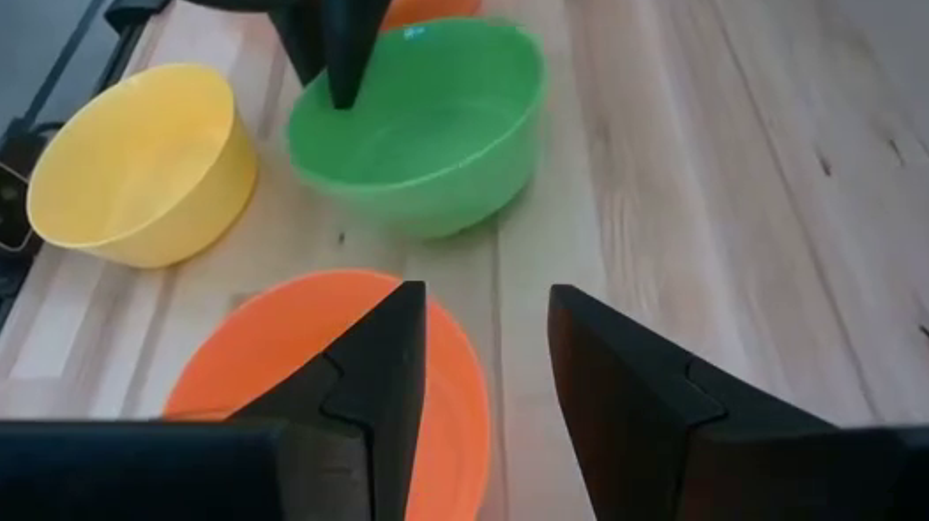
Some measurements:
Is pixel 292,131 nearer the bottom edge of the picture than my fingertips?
No.
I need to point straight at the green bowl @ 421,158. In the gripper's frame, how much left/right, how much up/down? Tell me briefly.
Move 0.016 m to the left and 0.021 m down.
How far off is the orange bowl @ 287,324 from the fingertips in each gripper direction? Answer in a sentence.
Your fingertips get to the orange bowl @ 287,324 if you move the hand 0.068 m to the left, 0.066 m down and 0.102 m forward.
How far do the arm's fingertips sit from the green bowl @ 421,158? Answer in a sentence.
From the fingertips, the distance to the green bowl @ 421,158 comes to 0.185 m.
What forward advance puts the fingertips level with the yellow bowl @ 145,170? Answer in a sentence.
The approach depth from the fingertips to the yellow bowl @ 145,170 is about 0.238 m.
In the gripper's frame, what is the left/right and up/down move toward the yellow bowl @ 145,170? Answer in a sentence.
It's 0.184 m to the left and 0.043 m down in the gripper's frame.
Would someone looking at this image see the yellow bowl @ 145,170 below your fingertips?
No.
